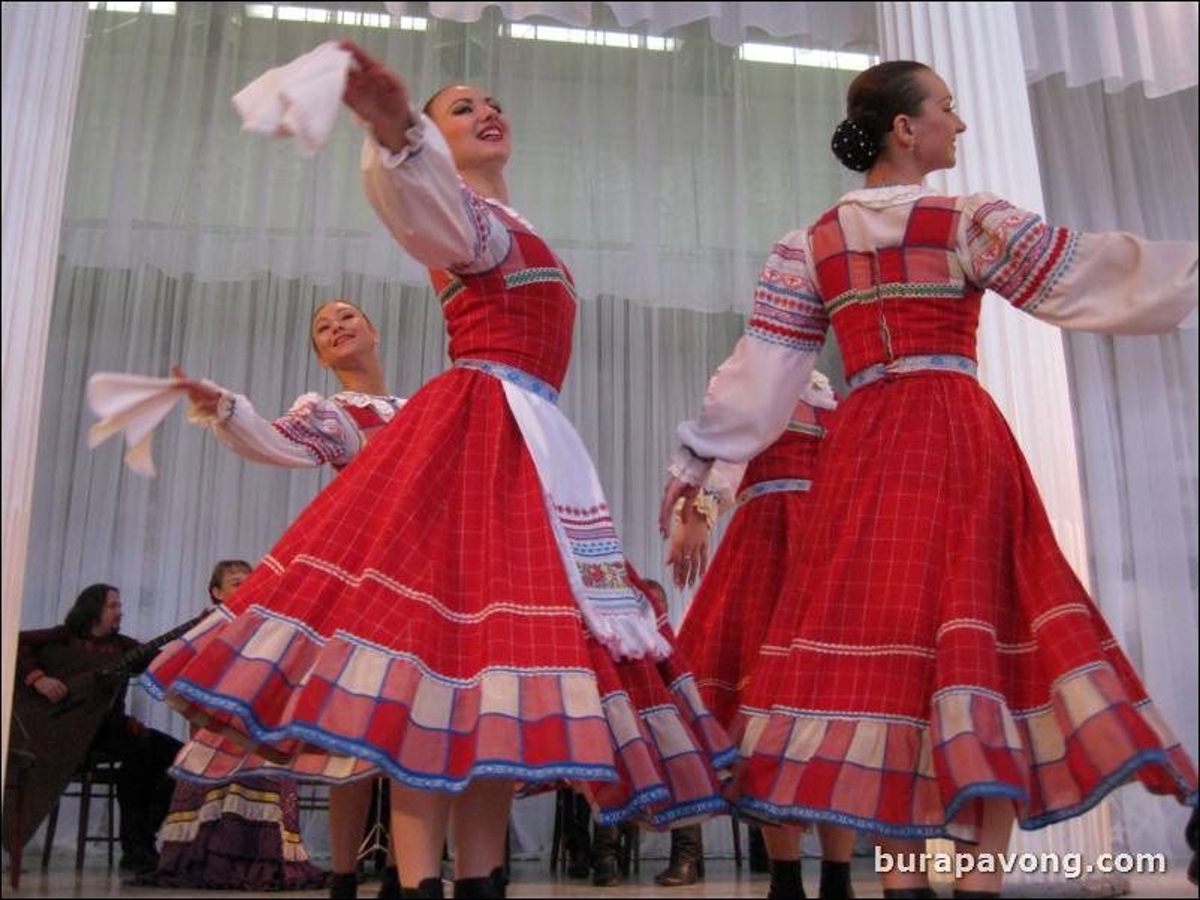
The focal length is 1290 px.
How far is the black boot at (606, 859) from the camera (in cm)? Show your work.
Endpoints: (606, 825), (606, 886)
Physical size ≈ 23.2 cm
Size in the image = 886 - 825 = 61 px
Distance = focal length × physical size / size in the image = 1290 × 23.2 / 61 = 490.6 cm
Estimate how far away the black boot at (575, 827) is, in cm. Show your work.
Endpoints: (574, 792), (578, 879)
Physical size ≈ 36.5 cm
Size in the image = √((578 - 574)² + (879 - 792)²) = 87 px
Distance = focal length × physical size / size in the image = 1290 × 36.5 / 87 = 541.2 cm
